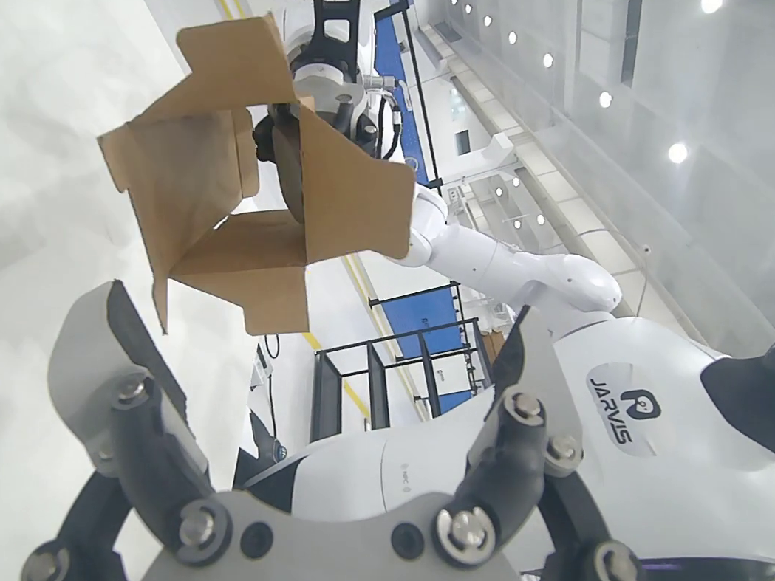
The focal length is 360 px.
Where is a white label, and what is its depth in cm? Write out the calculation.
Pixel: (619, 387)
Opposite edges: (609, 363), (649, 455)
Span in the image = √((649 - 609)² + (455 - 363)²) = 100 px
Real span ≈ 9.6 cm
Distance = focal length · real span / span in the image = 360 · 9.6 / 100 = 34.6 cm
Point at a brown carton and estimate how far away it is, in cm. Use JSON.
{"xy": [185, 159], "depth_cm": 18.0}
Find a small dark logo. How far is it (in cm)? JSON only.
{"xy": [642, 406], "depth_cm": 33.5}
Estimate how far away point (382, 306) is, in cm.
415.6
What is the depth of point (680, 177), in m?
3.72
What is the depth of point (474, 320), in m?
2.09
